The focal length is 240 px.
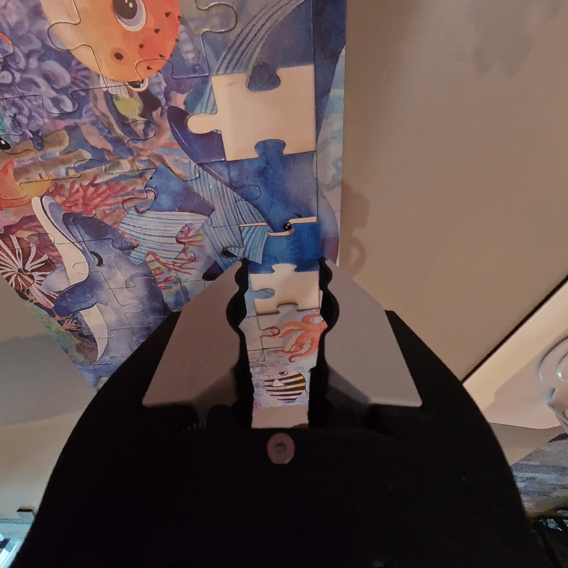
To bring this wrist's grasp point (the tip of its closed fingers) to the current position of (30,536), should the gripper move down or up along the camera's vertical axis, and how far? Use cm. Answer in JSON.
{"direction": "down", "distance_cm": 5.9}

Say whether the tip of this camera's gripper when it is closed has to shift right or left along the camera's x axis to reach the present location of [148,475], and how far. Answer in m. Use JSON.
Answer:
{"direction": "left", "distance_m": 0.026}

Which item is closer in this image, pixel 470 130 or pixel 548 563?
pixel 548 563

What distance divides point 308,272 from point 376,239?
4.8 centimetres

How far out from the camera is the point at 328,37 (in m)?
0.10

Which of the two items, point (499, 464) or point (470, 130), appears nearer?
point (499, 464)

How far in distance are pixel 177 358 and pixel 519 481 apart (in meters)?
3.60

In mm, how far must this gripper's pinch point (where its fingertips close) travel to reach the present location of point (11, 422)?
318

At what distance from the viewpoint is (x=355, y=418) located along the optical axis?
0.204 ft

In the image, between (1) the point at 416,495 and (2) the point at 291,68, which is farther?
(2) the point at 291,68

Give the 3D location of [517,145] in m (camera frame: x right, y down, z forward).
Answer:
(0.125, -0.074, 0.128)

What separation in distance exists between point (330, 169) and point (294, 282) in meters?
0.07

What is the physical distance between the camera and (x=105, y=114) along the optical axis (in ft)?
0.37

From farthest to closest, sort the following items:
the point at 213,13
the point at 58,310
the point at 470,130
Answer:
the point at 58,310
the point at 470,130
the point at 213,13

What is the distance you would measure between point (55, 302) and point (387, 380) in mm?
213

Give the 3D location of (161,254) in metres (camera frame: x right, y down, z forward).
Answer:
(-0.077, -0.019, 0.149)

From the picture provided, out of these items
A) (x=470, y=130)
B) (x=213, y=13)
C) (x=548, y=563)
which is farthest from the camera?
(x=470, y=130)

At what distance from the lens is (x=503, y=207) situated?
14.5 centimetres

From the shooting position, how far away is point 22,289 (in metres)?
0.16

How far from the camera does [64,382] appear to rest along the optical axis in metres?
0.21

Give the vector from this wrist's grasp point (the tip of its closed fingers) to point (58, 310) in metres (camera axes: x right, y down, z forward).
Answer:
(-0.161, 0.034, 0.017)

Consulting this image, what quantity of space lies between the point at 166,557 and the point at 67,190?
165 millimetres

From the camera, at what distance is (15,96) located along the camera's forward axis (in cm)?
10.9

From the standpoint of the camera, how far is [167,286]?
0.536 feet

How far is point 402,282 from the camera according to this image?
17.0cm

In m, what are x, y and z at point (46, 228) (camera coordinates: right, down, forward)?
(-0.139, -0.032, 0.139)

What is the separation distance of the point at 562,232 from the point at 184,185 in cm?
23.7
